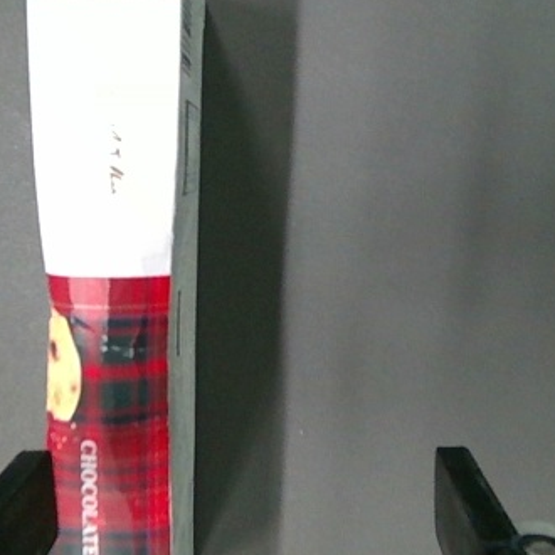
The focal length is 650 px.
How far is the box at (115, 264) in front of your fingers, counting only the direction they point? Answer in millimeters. 13 mm
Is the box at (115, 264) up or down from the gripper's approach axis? Up
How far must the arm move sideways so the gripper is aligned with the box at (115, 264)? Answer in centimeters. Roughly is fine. Left: 3 cm
